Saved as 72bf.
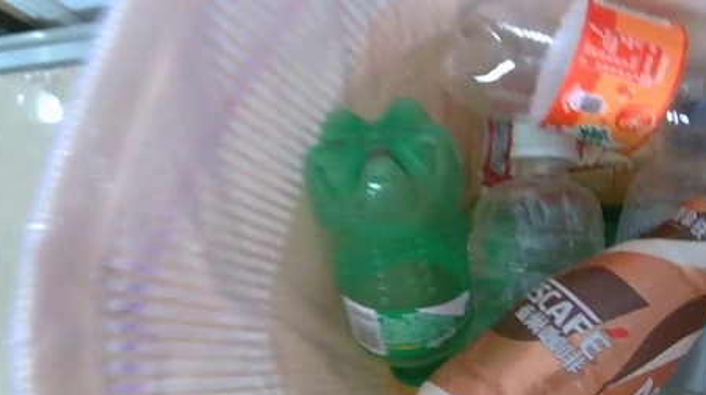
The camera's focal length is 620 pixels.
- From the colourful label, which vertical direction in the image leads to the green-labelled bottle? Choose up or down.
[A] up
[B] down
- B
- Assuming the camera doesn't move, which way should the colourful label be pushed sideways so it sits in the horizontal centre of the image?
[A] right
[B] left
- B
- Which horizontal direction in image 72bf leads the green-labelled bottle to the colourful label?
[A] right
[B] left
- A
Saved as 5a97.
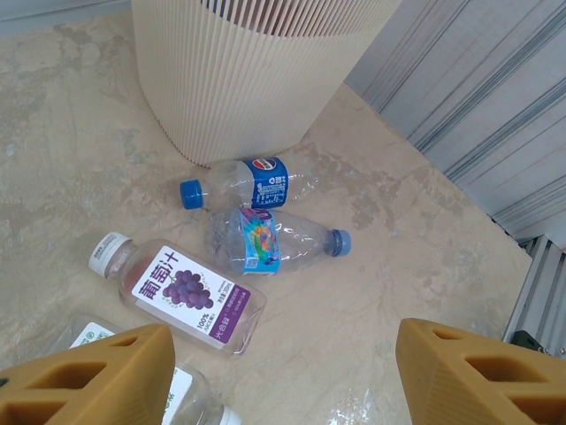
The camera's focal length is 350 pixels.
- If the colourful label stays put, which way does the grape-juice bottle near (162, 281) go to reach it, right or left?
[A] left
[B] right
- B
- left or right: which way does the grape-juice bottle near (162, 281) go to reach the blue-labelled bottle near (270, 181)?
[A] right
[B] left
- A
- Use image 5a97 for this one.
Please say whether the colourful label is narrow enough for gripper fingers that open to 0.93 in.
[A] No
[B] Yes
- A
